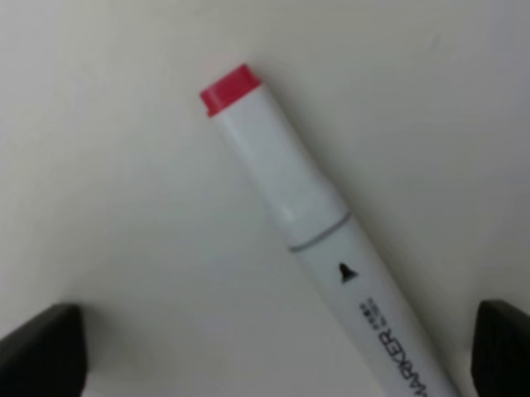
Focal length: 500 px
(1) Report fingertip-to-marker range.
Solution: Around 3.3 centimeters
